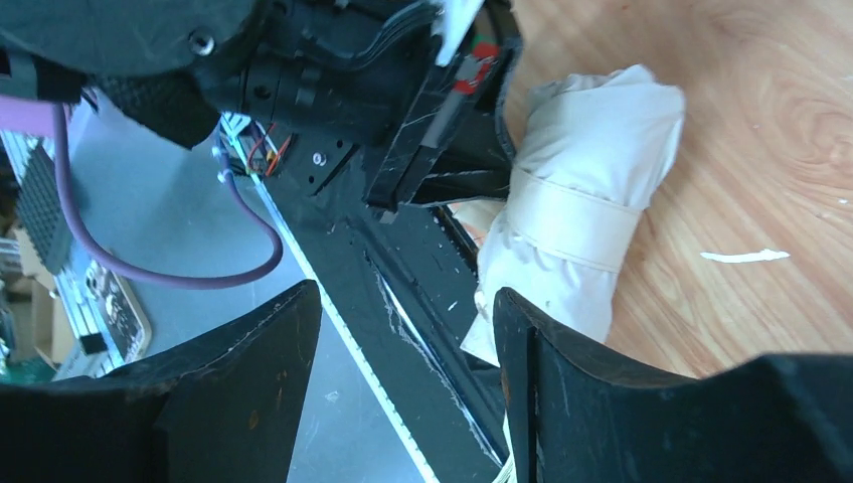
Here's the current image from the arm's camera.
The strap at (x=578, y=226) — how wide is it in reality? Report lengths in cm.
approx. 2.9 cm
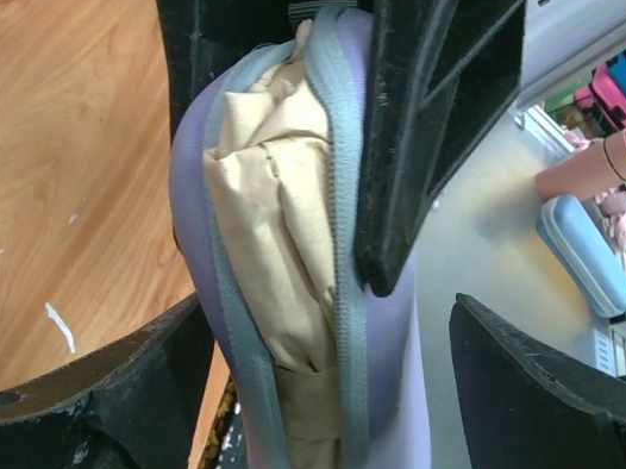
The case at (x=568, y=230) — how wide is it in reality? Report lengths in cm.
approx. 6.4 cm
